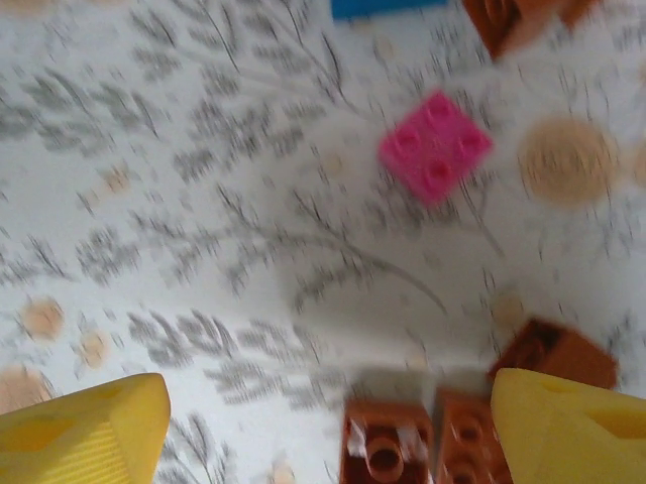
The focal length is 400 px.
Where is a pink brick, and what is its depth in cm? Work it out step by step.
Location: (436, 146)
Edges: (404, 120), (463, 177)
Apparent size = sqrt((463 - 404)^2 + (177 - 120)^2) = 82 px
Real size: about 3.0 cm
Depth = focal length * real size / apparent size = 400 * 3.0 / 82 = 14.6 cm
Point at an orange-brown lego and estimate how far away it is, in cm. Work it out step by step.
Location: (387, 461)
Edges: (342, 441), (431, 447)
Apparent size = sqrt((431 - 342)^2 + (447 - 441)^2) = 89 px
Real size: about 3.2 cm
Depth = focal length * real size / apparent size = 400 * 3.2 / 89 = 14.4 cm
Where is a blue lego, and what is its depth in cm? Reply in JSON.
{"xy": [341, 14], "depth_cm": 16.3}
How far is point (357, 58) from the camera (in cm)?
17.0
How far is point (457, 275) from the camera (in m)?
0.162
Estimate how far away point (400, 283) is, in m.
0.163
